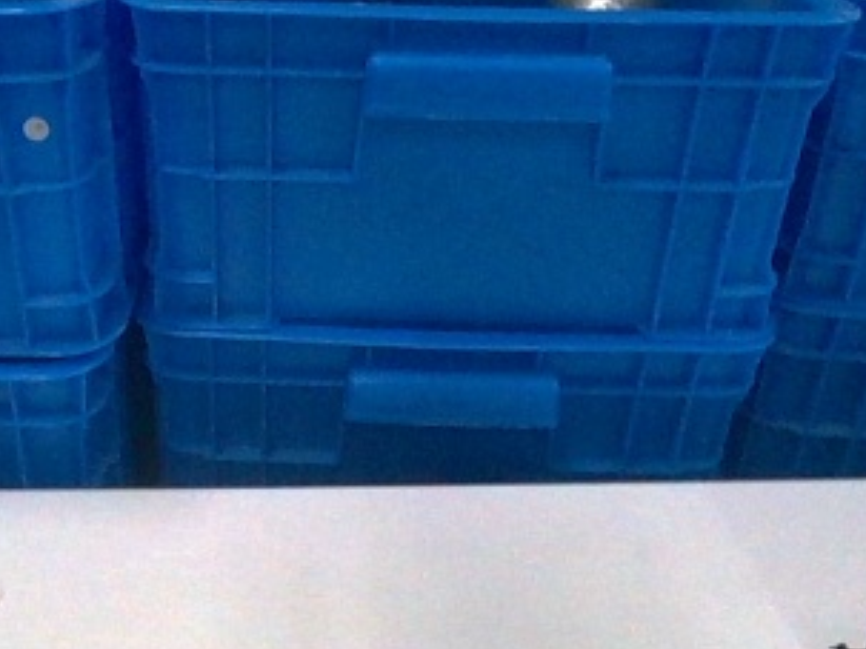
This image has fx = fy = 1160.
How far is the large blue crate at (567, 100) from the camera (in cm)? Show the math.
Physical size: about 29.3 cm
Edge pixels: (148, 93), (814, 105)
Size in pixels = sqrt((814 - 148)^2 + (105 - 93)^2) = 666 px
Depth = focal length * physical size / size in pixels = 1160 * 29.3 / 666 = 51.0 cm
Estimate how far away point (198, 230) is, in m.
0.54
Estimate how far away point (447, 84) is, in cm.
48.5
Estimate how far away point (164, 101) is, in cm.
50.9
